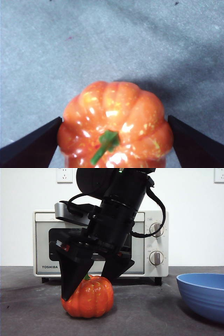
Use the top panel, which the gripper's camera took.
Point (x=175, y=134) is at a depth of 0.106 m.
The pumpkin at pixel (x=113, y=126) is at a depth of 0.095 m.
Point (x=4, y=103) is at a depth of 0.160 m.
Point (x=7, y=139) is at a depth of 0.159 m.
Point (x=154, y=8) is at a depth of 0.149 m.
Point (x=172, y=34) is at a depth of 0.147 m.
